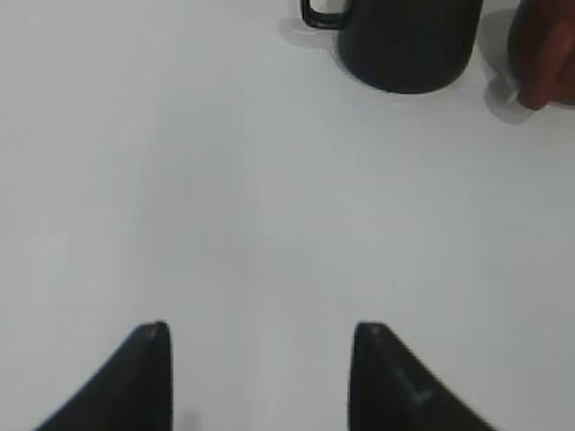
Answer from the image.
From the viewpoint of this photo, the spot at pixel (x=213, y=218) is 0.37 m away.
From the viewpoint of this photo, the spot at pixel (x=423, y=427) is 0.08 m away.
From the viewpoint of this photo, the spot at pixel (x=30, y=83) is 0.43 m away.
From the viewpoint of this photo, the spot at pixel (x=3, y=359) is 0.31 m away.
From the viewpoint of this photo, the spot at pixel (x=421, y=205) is 0.38 m away.
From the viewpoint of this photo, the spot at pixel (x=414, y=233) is 0.37 m away.
